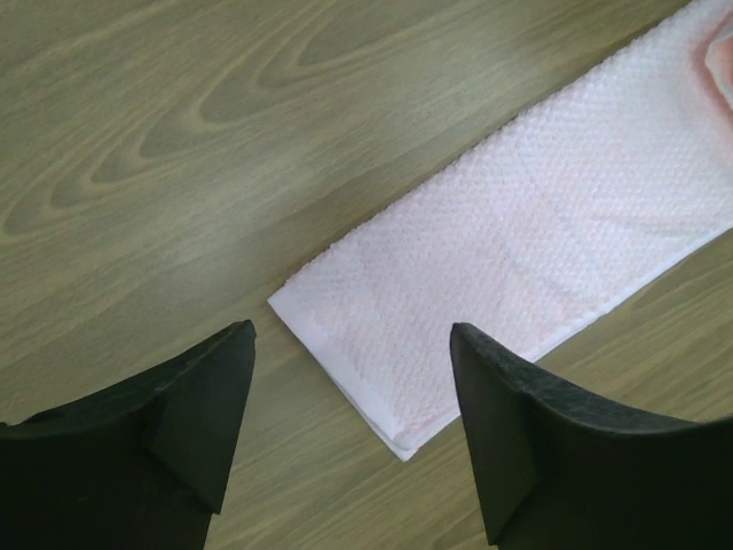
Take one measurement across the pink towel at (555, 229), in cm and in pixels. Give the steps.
True span ≈ 12.1 cm
Opposite edges: (490, 138), (611, 307)
Span in pixels = sqrt((611 - 490)^2 + (307 - 138)^2) = 208 px
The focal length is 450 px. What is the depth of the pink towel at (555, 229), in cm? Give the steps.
Distance from the camera = focal length * true span / span in pixels = 450 * 12.1 / 208 = 26.2 cm
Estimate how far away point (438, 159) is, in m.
0.243
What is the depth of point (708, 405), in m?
0.286
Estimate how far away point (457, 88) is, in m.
0.238
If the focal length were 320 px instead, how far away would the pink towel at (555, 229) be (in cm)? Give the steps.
Distance from the camera = focal length * true span / span in pixels = 320 * 12.1 / 208 = 18.6 cm
